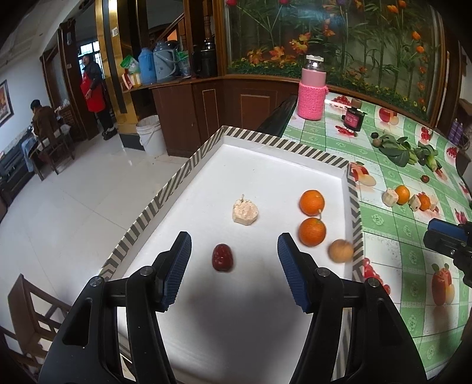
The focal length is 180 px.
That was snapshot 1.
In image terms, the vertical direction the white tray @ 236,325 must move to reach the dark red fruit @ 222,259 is up.
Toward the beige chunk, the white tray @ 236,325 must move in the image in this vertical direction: up.
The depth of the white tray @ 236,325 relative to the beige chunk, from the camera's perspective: closer.
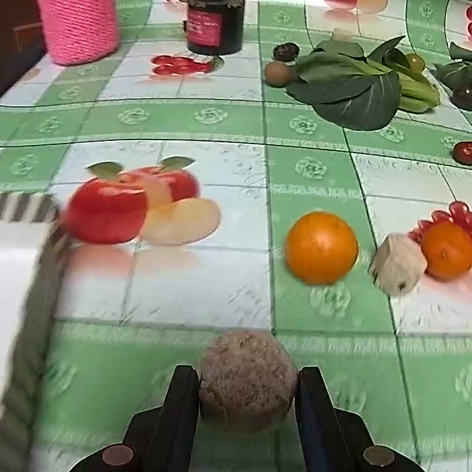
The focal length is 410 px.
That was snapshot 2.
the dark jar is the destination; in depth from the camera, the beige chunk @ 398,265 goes farther
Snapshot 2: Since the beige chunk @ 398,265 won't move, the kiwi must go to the right in the image to meet it.
